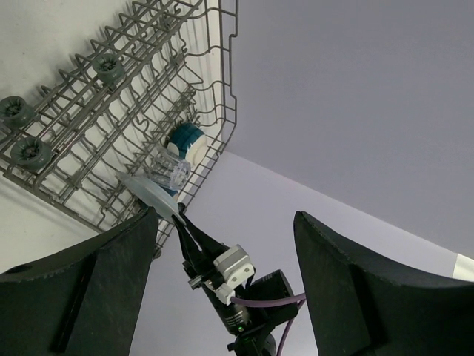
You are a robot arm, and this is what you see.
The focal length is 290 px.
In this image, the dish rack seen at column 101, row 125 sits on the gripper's left.
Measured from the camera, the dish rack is 18.0 inches away.
